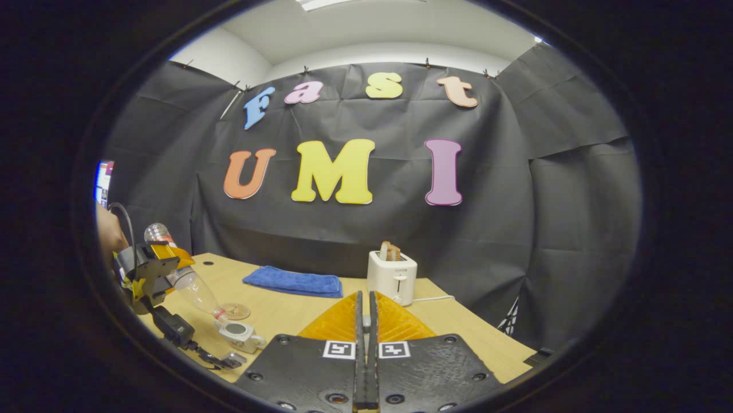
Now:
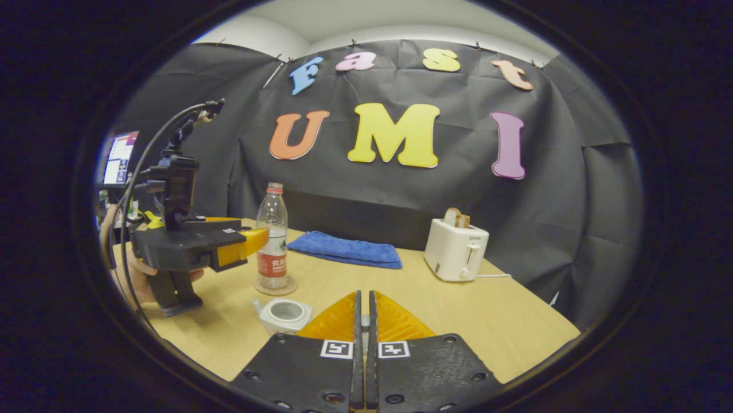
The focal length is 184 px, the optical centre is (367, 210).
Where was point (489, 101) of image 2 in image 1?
[428, 127]
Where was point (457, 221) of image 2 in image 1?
[388, 254]
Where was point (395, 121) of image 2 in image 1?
[333, 160]
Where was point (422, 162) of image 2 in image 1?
[358, 199]
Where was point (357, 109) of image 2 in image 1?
[299, 148]
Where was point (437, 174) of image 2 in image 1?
[372, 209]
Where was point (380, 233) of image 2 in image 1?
[325, 266]
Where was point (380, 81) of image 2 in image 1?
[322, 116]
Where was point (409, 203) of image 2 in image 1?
[347, 238]
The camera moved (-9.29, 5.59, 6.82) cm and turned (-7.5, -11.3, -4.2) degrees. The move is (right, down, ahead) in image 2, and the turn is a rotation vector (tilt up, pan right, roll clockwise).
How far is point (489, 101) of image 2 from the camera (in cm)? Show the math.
In image 1: (428, 127)
Lens distortion: too large to triangulate
Depth by eye: about 51.6 cm
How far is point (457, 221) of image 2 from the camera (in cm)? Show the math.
In image 1: (388, 254)
Lens distortion: too large to triangulate
Depth by eye: about 49.4 cm
